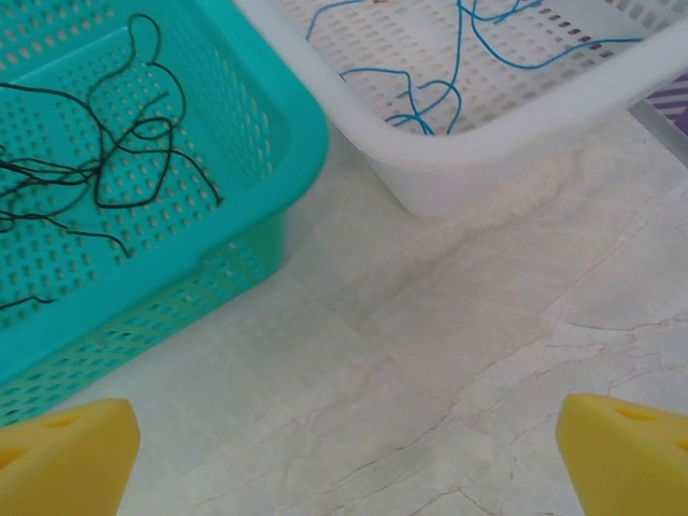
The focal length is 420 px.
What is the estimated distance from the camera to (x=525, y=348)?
20.6cm

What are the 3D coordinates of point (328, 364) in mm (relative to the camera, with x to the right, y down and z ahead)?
(-5, 54, 215)

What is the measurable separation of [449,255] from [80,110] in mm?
294

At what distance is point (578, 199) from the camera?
0.238 m

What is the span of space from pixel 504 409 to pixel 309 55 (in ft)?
0.578

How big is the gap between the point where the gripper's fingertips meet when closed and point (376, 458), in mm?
116

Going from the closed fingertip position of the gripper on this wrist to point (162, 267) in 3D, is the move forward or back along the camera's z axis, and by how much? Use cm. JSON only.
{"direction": "forward", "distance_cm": 3.7}

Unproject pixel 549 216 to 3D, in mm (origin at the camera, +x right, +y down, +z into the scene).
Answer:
(118, -24, 235)

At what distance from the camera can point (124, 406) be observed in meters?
0.090

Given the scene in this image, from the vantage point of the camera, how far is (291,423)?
0.204 meters

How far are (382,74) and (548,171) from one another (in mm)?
129

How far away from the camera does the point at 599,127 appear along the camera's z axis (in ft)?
0.844

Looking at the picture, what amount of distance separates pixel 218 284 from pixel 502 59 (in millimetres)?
234

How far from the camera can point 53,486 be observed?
7.0 cm

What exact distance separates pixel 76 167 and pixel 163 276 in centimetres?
22.1

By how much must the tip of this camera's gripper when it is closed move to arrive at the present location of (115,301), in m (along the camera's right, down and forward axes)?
(-0.069, -0.022, 0.034)

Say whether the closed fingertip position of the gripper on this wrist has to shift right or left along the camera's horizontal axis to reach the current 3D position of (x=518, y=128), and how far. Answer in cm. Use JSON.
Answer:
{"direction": "right", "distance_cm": 5.7}

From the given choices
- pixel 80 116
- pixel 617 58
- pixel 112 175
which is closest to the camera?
pixel 617 58

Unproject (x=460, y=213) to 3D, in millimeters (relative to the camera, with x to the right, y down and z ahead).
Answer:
(70, -27, 243)

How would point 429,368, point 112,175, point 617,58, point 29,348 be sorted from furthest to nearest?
1. point 112,175
2. point 429,368
3. point 617,58
4. point 29,348

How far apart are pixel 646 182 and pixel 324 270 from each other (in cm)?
18.9

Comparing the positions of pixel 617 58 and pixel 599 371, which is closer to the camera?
pixel 617 58

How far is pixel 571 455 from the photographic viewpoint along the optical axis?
0.294ft

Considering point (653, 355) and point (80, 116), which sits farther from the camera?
point (80, 116)

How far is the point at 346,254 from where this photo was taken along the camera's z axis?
9.49 inches

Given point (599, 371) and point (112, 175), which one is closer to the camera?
point (599, 371)

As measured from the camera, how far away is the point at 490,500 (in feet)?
0.590
